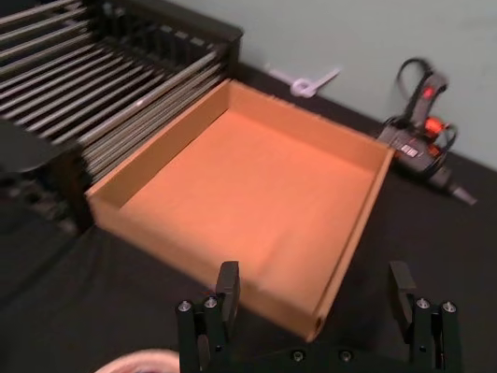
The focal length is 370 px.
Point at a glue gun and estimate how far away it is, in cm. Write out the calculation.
Position in the image: (412, 133)
Endpoints: (389, 144), (456, 128)
Apparent size = sqrt((456 - 389)^2 + (144 - 128)^2) = 69 px
Physical size ≈ 7.6 cm
Distance = focal length * physical size / apparent size = 370 * 7.6 / 69 = 40.8 cm
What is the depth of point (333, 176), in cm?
38.8
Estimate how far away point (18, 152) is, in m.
0.23
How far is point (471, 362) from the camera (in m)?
0.27
